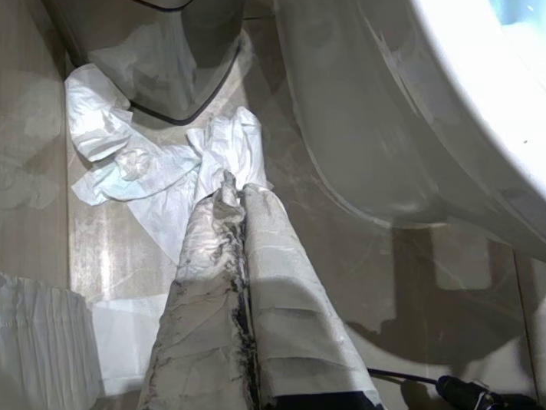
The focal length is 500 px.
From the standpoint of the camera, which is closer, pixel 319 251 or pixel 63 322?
pixel 63 322

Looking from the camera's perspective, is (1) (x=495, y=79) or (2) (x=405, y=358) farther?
(2) (x=405, y=358)

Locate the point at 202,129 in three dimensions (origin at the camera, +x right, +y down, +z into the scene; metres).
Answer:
(-0.101, -0.106, 0.701)

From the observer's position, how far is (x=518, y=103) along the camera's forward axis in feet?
0.849

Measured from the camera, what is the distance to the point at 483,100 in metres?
0.257

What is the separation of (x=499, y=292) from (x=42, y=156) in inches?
23.63

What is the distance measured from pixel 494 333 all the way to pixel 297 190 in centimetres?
31.4

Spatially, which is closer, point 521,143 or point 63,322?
point 521,143

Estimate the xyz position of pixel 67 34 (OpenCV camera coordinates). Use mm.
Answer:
(-251, -209, 588)

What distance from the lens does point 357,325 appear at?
66.3cm

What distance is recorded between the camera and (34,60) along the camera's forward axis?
506 mm

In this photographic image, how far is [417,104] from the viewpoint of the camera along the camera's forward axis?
0.294 m

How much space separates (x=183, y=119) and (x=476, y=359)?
1.629 feet

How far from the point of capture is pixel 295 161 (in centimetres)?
71.0

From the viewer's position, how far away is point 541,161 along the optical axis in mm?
253

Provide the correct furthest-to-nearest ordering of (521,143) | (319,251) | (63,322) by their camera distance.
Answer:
(319,251) → (63,322) → (521,143)

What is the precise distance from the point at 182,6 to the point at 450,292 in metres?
0.493

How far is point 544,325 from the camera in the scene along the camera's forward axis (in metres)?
0.701

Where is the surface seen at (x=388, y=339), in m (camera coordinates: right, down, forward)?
(0.145, 0.174, 0.664)

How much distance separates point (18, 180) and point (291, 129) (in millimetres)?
396

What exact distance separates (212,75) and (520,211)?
464mm

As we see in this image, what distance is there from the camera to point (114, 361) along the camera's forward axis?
57.2cm

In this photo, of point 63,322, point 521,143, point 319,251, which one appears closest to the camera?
point 521,143
